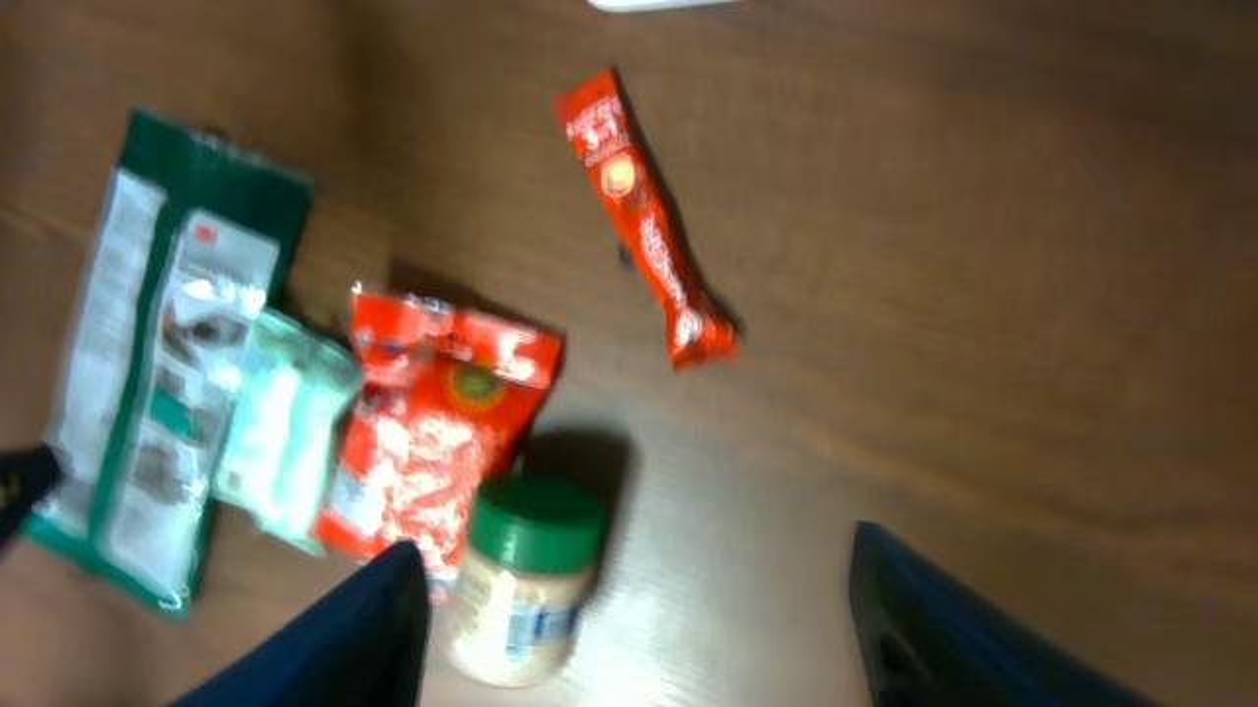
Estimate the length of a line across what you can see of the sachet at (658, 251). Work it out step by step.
Actual size ≈ 15.3 cm
Edges: (580, 88), (710, 359)
Size in pixels = √((710 − 580)² + (359 − 88)²) = 301 px
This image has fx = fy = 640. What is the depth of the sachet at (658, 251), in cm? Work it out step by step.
Depth = focal length × actual size ÷ size in pixels = 640 × 15.3 ÷ 301 = 32.5 cm
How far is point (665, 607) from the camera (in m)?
0.35
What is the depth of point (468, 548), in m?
0.30
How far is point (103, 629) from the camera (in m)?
0.44
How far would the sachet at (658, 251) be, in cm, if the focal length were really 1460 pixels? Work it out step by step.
Depth = focal length × actual size ÷ size in pixels = 1460 × 15.3 ÷ 301 = 74.2 cm
